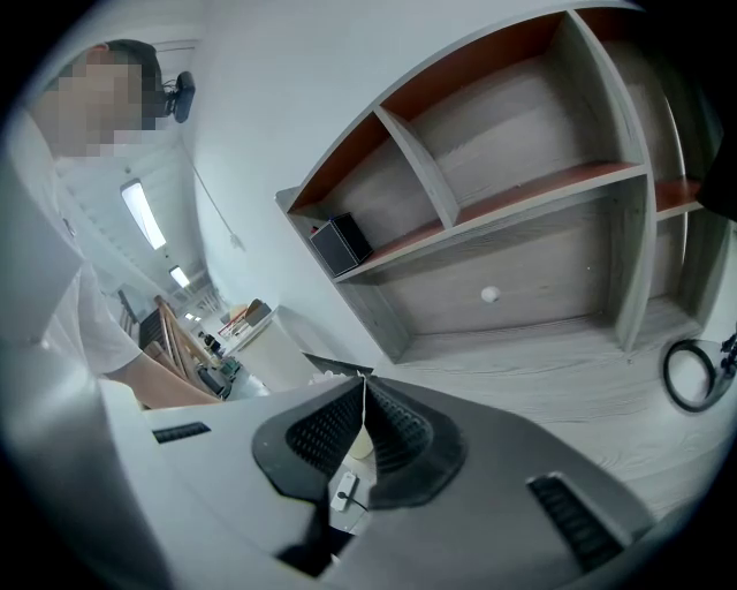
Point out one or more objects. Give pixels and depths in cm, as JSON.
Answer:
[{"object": "small black box", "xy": [342, 242], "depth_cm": 36.2}]

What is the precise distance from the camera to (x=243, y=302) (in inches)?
87.39

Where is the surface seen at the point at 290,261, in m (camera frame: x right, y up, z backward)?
(-0.398, 0.162, -0.822)

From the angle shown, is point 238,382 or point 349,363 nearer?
point 349,363

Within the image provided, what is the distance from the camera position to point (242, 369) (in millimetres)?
2934

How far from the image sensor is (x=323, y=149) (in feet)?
1.244

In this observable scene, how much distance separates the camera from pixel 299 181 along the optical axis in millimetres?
488

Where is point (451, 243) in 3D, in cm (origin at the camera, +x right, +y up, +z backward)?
(17.2, 10.4, -33.8)

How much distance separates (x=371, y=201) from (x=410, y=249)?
199 mm

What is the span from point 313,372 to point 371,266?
3.228 feet

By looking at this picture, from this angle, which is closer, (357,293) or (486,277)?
(486,277)

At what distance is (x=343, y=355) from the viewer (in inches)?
47.13

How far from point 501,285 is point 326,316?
2.771ft

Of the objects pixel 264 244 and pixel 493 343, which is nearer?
pixel 493 343

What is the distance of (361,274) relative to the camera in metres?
0.500

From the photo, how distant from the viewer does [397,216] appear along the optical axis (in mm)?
378

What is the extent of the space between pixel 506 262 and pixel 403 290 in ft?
0.917

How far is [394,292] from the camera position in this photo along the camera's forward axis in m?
0.528
